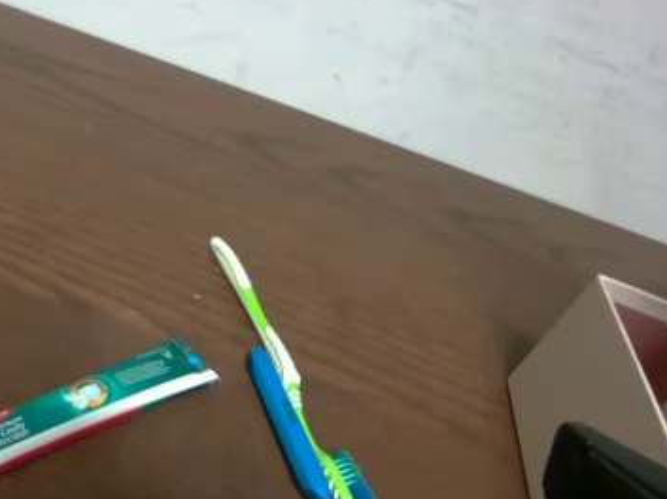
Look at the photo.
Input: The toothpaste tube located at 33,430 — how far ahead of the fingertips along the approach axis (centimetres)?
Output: I'd say 11.1 centimetres.
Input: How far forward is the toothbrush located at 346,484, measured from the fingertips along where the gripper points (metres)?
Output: About 0.126 metres.
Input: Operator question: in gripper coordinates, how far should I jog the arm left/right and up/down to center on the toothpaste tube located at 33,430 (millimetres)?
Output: It's 81 millimetres to the left and 99 millimetres down in the gripper's frame.
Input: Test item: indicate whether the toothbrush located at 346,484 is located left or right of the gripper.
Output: Right, that's it.
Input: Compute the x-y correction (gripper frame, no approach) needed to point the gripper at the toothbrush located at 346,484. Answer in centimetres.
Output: The sideways and vertical offset from the gripper's axis to the toothbrush located at 346,484 is 4.7 centimetres to the right and 14.5 centimetres down.
